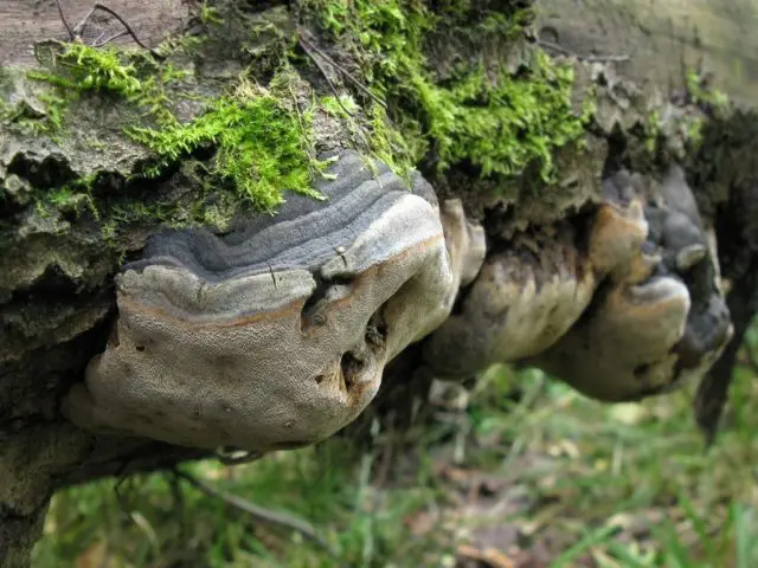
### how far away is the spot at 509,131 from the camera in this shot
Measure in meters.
About 0.335 m.

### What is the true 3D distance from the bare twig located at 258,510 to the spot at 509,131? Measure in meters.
About 0.290 m.

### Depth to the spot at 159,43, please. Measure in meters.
About 0.275 m.

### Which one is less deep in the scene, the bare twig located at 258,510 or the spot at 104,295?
The spot at 104,295.

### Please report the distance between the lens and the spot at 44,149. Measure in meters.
About 0.251 m.

